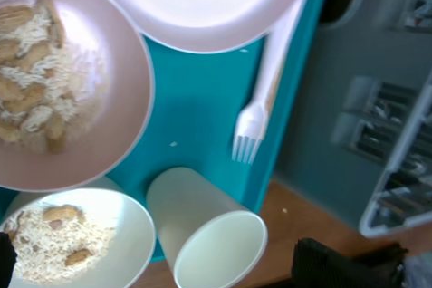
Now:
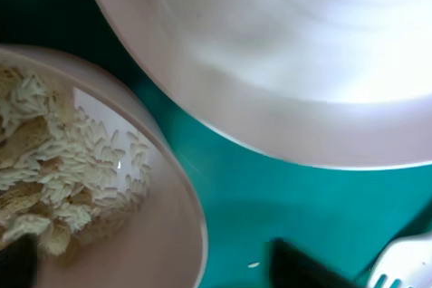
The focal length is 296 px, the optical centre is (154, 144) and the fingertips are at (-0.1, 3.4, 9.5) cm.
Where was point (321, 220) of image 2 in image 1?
[203, 105]
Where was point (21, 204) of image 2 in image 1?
[35, 97]
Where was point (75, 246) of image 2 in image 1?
[65, 136]
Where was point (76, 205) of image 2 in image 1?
[67, 99]
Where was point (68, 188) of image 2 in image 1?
[60, 89]
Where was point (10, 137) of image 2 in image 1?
[26, 52]
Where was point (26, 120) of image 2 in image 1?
[36, 41]
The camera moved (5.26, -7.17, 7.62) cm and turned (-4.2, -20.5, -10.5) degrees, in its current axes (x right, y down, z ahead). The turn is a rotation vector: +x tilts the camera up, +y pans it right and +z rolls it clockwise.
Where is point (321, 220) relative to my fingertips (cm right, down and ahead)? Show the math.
In image 1: (203, 105)
Lens distortion: small
Without the rotation = (203, 105) rotated by (4.2, 20.5, 10.5) degrees = (335, 97)
Disparity in y = 97 - 220 = -123 px
Pixels from centre = 97 - 144 = -47 px
Depth = (focal length × move down - pixels from centre × move ahead) / disparity = (296 × (-7.17) - (-47) × 7.62) / (-123) = (-2122.32 - (-358.14)) / (-123) = -1764.18 / (-123) = 14.3 cm
Right of the camera = (x - centre x) × depth / focal length = (321 - 154) × 14.3 / 296 = 8.1 cm
Down from the camera = (y - centre y) × depth / focal length = (220 - 144) × 14.3 / 296 = 3.7 cm
Offset = (right, down, depth) - fingertips = (8.1, 3.7, 14.3) - (-0.1, 3.4, 9.5) = (8.2, 0.3, 4.8) cm
Between the fingers? no
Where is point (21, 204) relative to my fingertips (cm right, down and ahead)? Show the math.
In image 1: (35, 97)
Lens distortion: small
Without the rotation = (35, 97) rotated by (4.2, 20.5, 10.5) degrees = (157, 68)
Disparity in x = 157 - 21 = 136 px
Pixels from centre = 157 - 154 = 3 px
Depth = (focal length × move right - pixels from centre × move ahead) / disparity = (296 × 5.26 - 3 × 7.62) / 136 = (1556.96 - 22.86) / 136 = 1534.1 / 136 = 11.3 cm
Right of the camera = (x - centre x) × depth / focal length = (21 - 154) × 11.3 / 296 = -5.1 cm
Down from the camera = (y - centre y) × depth / focal length = (204 - 144) × 11.3 / 296 = 2.3 cm
Offset = (right, down, depth) - fingertips = (-5.1, 2.3, 11.3) - (-0.1, 3.4, 9.5) = (-5.0, -1.1, 1.8) cm
Between the fingers? no
